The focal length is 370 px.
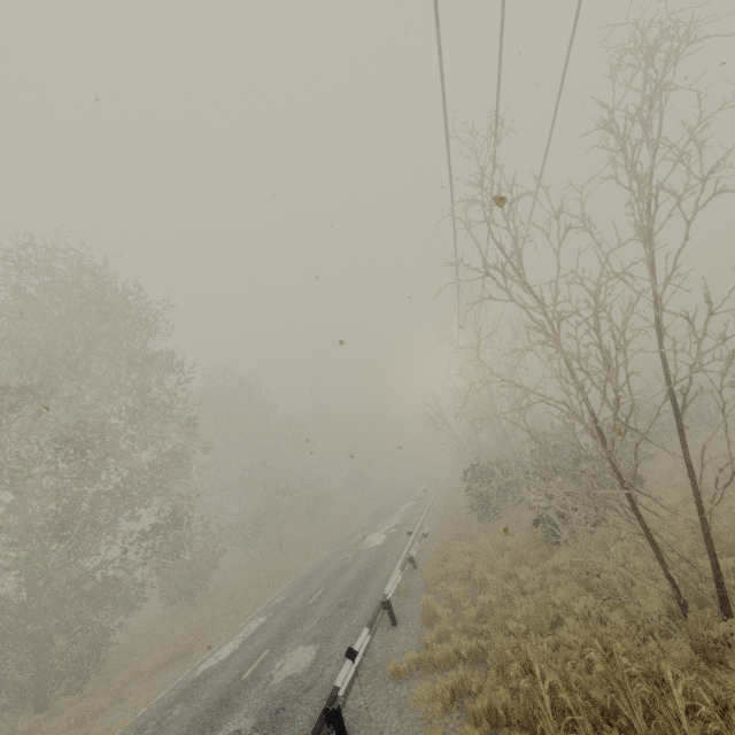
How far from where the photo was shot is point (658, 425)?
23.1 m

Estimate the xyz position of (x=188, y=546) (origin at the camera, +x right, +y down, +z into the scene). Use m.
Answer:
(-8.73, 8.73, 17.97)

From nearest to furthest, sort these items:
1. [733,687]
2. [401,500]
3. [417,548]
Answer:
[733,687]
[417,548]
[401,500]

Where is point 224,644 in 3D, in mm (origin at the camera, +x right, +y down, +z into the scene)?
(-5687, 11031, 14617)

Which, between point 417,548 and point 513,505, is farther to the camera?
point 513,505

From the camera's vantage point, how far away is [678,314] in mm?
7465

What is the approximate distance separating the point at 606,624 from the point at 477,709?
3.71 meters

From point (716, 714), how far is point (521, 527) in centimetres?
1305

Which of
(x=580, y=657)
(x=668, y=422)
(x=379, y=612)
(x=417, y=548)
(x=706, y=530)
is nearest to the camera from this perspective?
(x=706, y=530)

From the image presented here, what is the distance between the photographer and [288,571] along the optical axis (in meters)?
25.1

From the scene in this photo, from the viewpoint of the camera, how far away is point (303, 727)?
25.8ft

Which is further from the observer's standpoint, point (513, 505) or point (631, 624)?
point (513, 505)

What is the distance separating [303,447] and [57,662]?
1052 inches

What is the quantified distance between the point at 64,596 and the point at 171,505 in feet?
17.8

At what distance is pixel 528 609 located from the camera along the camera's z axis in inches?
358

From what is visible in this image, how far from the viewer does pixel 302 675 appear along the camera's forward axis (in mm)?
9953

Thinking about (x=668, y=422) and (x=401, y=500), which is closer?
(x=668, y=422)

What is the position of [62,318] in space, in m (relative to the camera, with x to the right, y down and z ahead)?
(-12.75, -2.04, 15.37)

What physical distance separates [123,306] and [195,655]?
50.3ft

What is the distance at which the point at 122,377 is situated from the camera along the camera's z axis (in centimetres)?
1681

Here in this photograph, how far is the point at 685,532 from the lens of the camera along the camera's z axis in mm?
10656

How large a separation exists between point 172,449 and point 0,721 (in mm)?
11596

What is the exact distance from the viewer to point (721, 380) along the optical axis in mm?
5691
